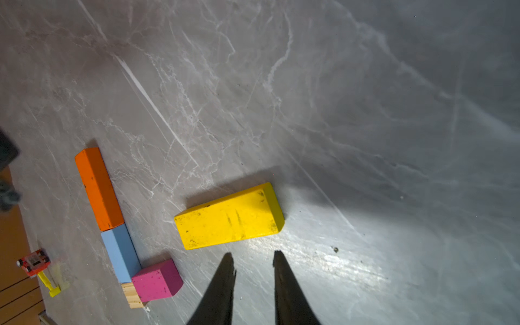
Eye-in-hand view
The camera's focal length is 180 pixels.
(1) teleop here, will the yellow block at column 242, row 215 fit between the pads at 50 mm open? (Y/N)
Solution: Y
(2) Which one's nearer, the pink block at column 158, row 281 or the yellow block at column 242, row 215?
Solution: the yellow block
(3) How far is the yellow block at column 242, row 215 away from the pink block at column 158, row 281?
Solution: 131 mm
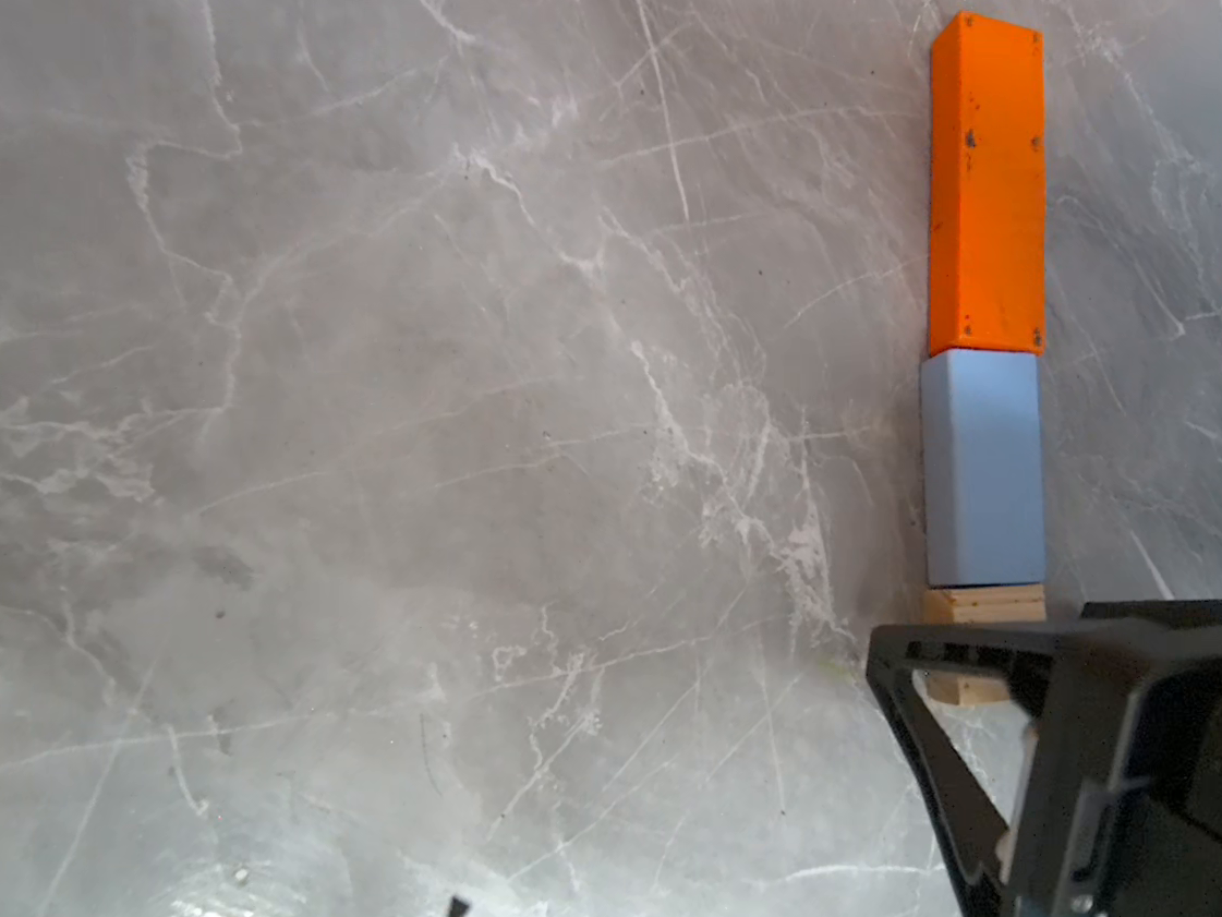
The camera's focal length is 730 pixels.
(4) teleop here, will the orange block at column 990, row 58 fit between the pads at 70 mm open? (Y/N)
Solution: Y
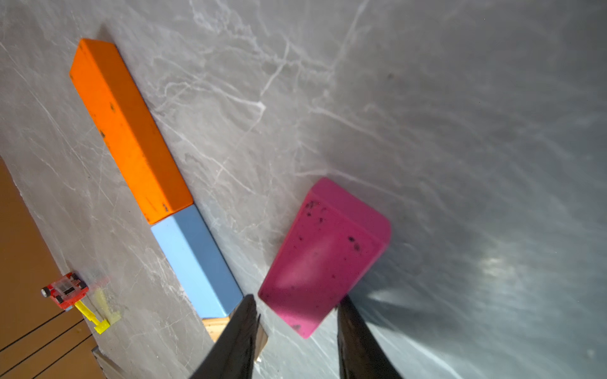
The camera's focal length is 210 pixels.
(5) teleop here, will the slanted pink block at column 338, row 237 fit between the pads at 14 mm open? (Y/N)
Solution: N
